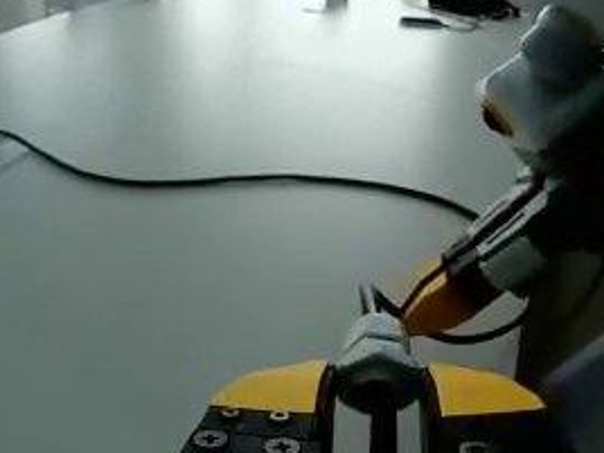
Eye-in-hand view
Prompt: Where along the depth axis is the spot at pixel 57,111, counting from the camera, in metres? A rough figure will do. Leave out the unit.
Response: 0.63

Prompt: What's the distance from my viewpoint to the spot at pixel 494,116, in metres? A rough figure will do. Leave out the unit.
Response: 0.24

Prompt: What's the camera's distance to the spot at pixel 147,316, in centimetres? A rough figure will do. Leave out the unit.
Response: 36

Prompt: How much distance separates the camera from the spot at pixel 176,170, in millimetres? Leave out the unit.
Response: 525

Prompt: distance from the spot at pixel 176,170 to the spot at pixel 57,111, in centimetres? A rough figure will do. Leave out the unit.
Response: 26

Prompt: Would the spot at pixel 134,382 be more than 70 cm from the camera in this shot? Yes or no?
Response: No

